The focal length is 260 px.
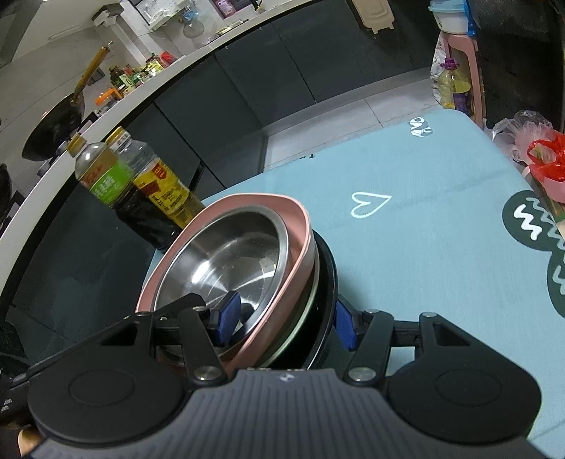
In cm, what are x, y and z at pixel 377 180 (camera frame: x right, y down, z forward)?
(11.3, -6.5, 30.0)

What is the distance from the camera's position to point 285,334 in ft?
0.401

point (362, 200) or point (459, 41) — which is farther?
point (459, 41)

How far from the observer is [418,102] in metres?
1.188

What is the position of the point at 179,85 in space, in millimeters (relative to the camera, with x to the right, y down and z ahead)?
(-418, -599, 872)

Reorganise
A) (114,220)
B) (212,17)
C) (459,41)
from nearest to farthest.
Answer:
(114,220) < (459,41) < (212,17)

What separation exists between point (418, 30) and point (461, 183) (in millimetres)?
1465

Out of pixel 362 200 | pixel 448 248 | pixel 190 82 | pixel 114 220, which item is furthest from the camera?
pixel 190 82

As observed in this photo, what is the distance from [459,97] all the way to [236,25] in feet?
4.170

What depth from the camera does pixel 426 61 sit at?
45.68 inches

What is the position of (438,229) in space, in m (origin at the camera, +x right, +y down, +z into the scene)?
(0.149, -0.005, 0.224)

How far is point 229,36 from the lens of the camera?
45.34 inches

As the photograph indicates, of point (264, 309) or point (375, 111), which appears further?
point (375, 111)

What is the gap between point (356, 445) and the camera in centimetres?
3.5

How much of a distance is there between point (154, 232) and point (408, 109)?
4.510ft

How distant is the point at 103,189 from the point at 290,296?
1.154ft

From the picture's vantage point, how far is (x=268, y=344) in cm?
11.8

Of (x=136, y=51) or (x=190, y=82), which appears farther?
(x=136, y=51)

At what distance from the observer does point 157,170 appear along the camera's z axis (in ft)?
1.067

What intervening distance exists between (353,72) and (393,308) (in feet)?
5.045

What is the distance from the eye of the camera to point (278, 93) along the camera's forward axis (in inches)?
56.86

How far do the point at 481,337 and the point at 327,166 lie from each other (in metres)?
0.289

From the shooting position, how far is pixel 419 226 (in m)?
0.236
